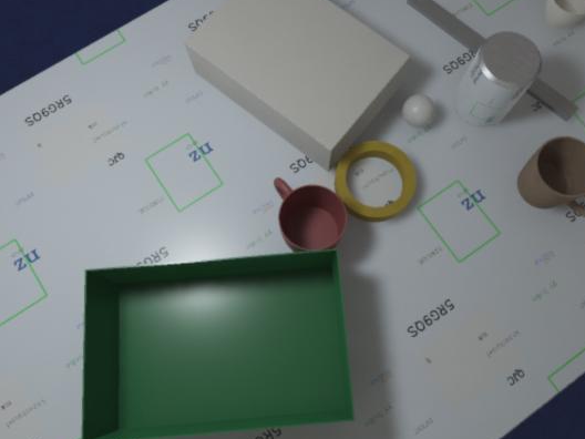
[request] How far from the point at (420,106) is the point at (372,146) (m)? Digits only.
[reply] 0.08
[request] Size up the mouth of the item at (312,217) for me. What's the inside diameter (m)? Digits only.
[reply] 0.08
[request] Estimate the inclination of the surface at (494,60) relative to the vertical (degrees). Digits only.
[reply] 90
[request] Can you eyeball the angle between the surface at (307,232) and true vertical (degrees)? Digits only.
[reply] 90
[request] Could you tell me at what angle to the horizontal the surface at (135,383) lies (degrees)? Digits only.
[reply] 0
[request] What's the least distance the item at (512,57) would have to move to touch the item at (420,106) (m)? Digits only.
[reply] 0.03
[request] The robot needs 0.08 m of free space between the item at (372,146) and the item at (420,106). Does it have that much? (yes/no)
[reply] No
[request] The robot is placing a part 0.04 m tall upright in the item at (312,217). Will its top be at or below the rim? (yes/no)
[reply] Yes
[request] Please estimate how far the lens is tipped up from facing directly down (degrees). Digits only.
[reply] 15
